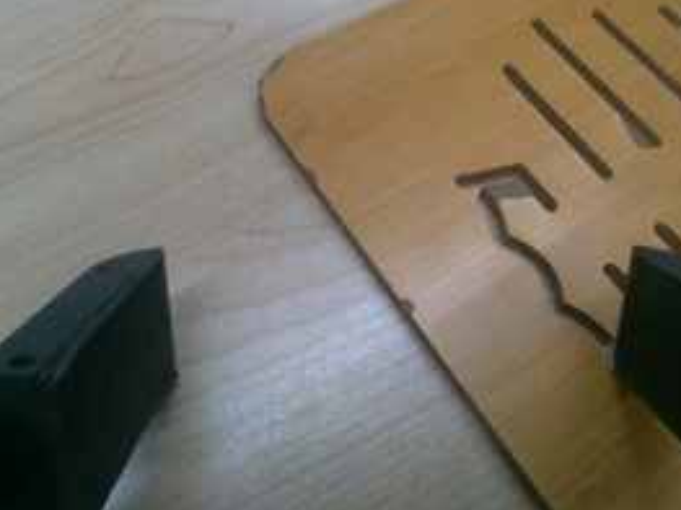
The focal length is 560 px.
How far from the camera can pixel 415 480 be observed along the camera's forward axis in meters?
0.096

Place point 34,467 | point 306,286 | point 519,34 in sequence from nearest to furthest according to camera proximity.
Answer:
1. point 34,467
2. point 306,286
3. point 519,34

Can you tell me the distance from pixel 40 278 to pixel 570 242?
0.104 m

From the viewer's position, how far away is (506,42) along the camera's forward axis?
0.430ft

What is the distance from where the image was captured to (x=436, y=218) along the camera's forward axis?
0.374 ft

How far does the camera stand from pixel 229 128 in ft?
0.398

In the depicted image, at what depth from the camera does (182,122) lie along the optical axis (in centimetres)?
12.1

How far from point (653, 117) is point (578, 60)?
21 millimetres

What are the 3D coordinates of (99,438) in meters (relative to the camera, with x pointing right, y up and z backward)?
(-0.029, -0.022, -0.068)

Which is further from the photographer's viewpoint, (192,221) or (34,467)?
(192,221)

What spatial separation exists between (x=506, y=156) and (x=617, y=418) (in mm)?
55

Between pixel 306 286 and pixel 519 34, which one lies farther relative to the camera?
pixel 519 34

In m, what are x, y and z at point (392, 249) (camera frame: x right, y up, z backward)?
(0.010, 0.001, -0.111)

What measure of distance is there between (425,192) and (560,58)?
50 mm

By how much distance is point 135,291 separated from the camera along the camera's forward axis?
78mm

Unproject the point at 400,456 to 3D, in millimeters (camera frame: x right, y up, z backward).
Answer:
(10, -35, -98)

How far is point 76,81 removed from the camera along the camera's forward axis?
124 mm

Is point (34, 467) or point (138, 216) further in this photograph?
point (138, 216)

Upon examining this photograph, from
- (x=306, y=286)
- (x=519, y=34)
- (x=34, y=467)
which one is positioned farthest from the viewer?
(x=519, y=34)

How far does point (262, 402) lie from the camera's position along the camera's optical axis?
0.328 ft

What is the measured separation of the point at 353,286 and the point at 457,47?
2.49 inches

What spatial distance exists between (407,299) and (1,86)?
0.332 feet

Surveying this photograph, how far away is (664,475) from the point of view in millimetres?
96
